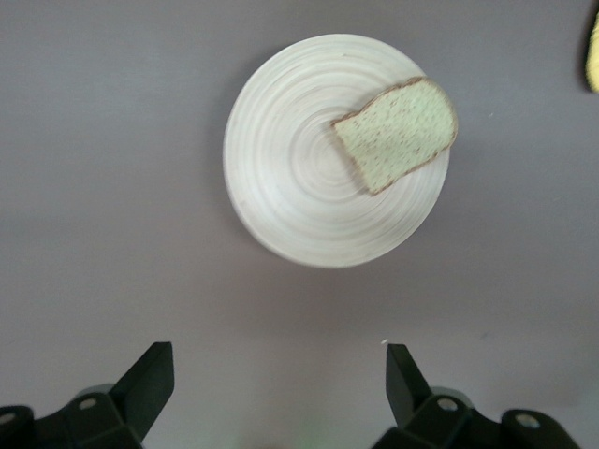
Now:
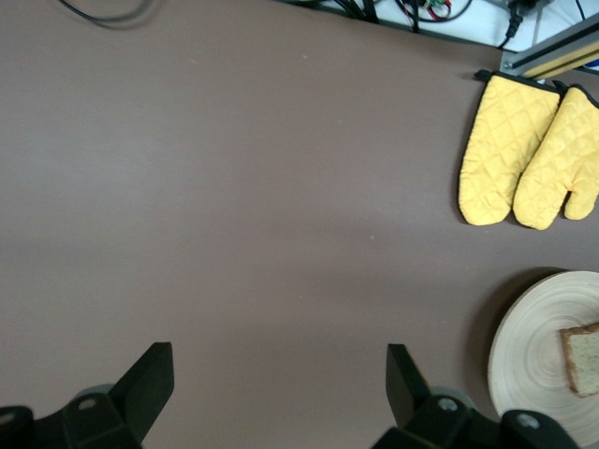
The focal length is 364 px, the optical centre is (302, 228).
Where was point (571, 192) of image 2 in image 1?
out of view
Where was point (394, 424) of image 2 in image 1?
on the gripper
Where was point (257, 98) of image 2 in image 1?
out of view
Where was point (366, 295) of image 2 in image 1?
[481, 177]
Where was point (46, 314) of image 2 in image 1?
[180, 218]
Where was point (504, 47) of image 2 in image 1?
out of view
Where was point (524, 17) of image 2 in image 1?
out of view
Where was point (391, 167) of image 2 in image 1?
[514, 35]
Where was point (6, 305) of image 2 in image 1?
[142, 212]
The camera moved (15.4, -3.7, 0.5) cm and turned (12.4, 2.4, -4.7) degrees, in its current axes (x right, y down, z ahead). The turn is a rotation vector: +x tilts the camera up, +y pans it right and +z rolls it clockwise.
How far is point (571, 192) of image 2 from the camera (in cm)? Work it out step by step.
In image 1: out of view, so can't triangulate
Depth ≈ 59.6 cm
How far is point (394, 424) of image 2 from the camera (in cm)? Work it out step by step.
In image 1: it moves with the camera, so can't triangulate
Depth ≈ 59.1 cm
